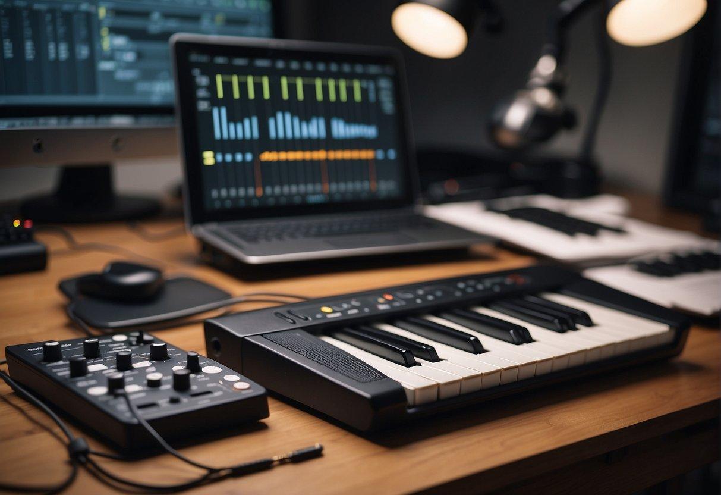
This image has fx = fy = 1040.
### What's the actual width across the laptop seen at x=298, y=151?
0.33 metres

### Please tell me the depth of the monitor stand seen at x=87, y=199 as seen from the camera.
1.60 metres

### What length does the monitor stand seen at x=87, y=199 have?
0.20 metres

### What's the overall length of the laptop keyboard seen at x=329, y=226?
0.27 metres

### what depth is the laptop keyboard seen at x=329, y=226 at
1.37 metres

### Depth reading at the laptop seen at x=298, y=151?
1.41 metres

